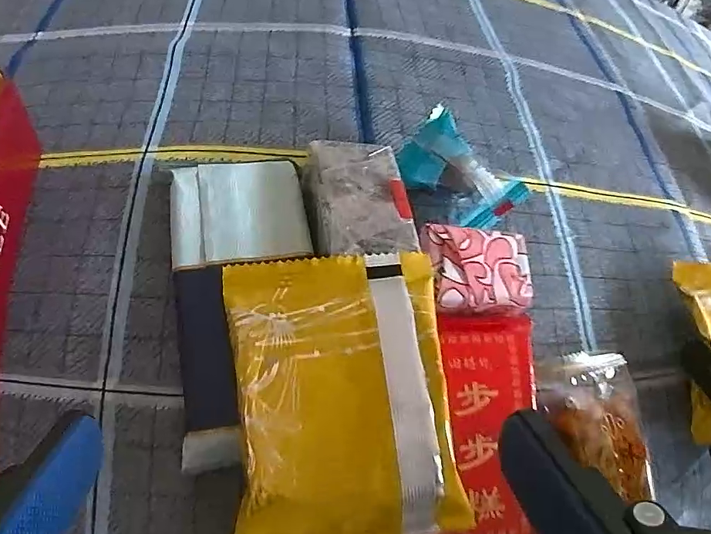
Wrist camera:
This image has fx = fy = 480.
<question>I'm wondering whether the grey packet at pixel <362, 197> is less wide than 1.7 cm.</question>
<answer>No.</answer>
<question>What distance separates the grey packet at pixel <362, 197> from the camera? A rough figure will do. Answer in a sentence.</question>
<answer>In camera coordinates, the grey packet at pixel <362, 197> has a depth of 18 cm.</answer>
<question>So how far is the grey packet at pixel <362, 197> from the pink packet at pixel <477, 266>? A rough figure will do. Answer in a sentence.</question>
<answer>The distance from the grey packet at pixel <362, 197> to the pink packet at pixel <477, 266> is 5 cm.</answer>
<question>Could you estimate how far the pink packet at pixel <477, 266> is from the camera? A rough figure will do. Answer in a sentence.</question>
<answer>In this image, the depth of the pink packet at pixel <477, 266> is roughly 17 cm.</answer>
